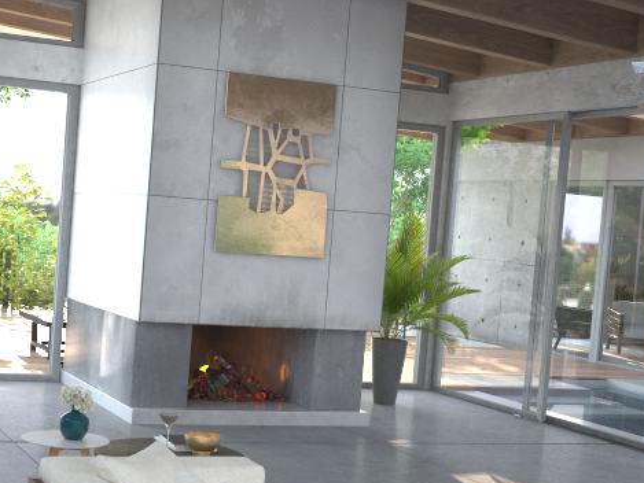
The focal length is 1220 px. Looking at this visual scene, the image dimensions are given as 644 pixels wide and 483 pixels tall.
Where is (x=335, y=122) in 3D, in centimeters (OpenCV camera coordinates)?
(10, -92, 960)

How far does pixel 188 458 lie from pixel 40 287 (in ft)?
19.3

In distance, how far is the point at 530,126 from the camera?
37.4 feet

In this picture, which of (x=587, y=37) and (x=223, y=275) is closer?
(x=223, y=275)

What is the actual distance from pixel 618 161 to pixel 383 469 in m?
3.79

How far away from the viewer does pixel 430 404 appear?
37.7 ft

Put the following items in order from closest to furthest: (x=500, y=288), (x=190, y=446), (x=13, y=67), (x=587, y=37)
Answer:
(x=190, y=446), (x=587, y=37), (x=13, y=67), (x=500, y=288)

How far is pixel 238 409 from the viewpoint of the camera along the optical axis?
940cm

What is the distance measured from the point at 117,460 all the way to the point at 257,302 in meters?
4.69

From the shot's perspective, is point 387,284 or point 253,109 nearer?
point 253,109

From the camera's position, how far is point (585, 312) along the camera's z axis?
10.6 metres

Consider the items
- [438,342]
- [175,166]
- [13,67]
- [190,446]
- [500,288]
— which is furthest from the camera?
[438,342]

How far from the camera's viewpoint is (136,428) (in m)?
8.76

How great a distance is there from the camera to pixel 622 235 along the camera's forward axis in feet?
33.8

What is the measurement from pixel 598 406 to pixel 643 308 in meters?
0.97

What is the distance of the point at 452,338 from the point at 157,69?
3.87m

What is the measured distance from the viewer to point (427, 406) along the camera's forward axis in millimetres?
11295

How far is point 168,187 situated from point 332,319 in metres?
1.72

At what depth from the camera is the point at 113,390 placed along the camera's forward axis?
9467 mm

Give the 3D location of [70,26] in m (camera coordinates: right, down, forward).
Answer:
(-2.24, -1.92, 10.78)

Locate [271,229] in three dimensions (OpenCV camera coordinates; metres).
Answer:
(-0.39, -0.09, 9.34)

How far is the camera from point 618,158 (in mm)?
10431

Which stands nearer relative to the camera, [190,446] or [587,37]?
[190,446]
